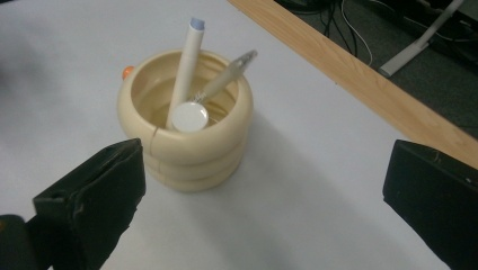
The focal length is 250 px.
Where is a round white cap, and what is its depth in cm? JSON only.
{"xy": [189, 117], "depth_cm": 17.0}
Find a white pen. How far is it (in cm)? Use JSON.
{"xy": [192, 50], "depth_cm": 18.7}
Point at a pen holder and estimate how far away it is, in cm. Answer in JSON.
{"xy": [192, 160], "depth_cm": 16.8}
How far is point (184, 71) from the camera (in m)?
0.192
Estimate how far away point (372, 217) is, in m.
0.245
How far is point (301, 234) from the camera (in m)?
0.230
